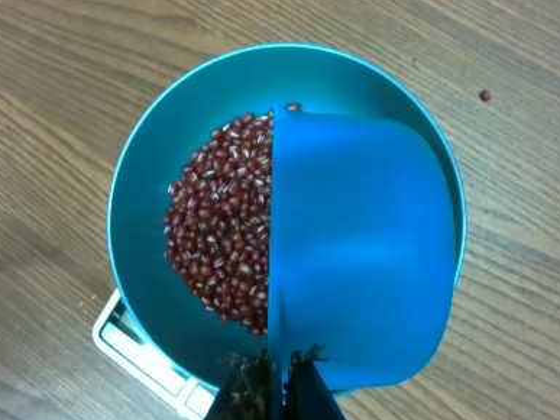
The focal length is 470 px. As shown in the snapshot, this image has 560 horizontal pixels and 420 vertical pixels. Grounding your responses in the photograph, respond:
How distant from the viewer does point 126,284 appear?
0.744 ft

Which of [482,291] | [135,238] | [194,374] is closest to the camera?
[194,374]

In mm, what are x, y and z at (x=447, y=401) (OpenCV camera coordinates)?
(108, 123, 299)

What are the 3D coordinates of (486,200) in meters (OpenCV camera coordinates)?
(0.134, -0.006, 0.302)

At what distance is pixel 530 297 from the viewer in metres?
0.30

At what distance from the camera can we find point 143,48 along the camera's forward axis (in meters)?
0.34

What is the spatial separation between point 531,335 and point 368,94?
190 millimetres

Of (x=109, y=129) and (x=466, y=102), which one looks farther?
(x=109, y=129)

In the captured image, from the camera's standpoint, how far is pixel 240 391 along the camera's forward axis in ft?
0.24

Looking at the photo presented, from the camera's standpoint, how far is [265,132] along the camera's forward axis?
0.874 feet

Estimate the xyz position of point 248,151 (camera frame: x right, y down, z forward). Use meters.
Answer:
(-0.018, -0.033, 0.265)

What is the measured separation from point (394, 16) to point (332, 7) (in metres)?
0.04

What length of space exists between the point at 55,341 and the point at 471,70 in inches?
13.46

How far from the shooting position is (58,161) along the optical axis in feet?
1.12

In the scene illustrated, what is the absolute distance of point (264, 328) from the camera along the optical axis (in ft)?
0.84

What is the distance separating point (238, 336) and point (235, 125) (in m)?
0.12

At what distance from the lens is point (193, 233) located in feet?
0.85

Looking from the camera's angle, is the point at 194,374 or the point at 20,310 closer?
the point at 194,374

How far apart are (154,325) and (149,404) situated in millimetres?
128

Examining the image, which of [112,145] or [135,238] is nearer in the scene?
[135,238]

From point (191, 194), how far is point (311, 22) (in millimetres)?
153

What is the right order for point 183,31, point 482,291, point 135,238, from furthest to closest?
point 183,31 → point 482,291 → point 135,238

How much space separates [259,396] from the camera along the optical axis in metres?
0.07
